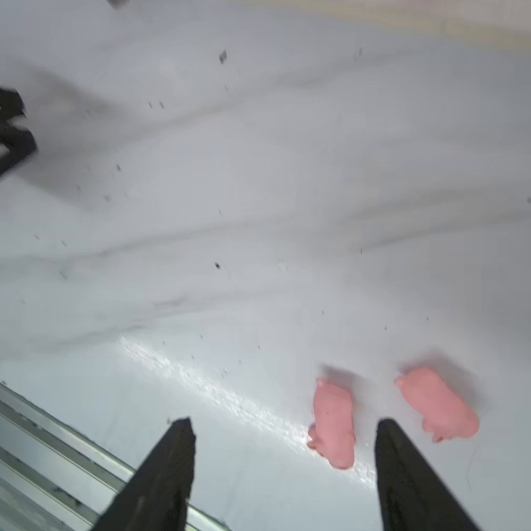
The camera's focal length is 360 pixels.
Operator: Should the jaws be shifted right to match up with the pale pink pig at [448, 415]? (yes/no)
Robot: yes
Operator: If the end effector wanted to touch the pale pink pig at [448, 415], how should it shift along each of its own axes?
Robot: right 0.100 meters / down 0.094 meters / forward 0.079 meters
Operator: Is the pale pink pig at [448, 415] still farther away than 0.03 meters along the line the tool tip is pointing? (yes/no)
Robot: yes
